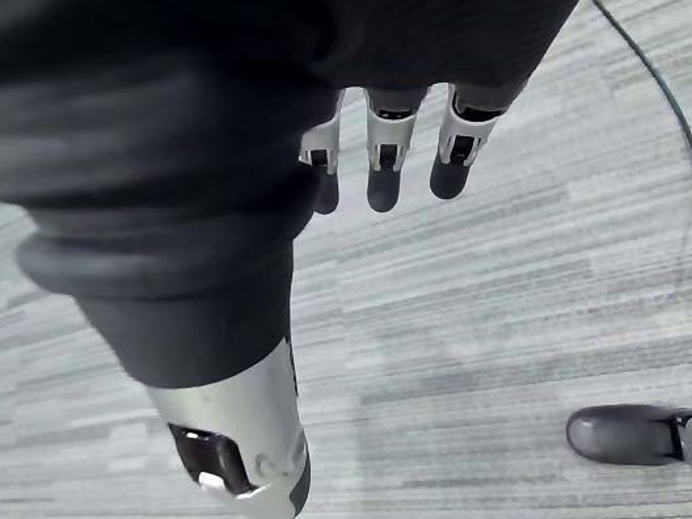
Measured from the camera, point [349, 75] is 7.3 centimetres away.
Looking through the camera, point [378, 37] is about 6.7 centimetres away.
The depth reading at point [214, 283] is 5.3 centimetres.
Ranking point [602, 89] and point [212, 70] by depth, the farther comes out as point [602, 89].
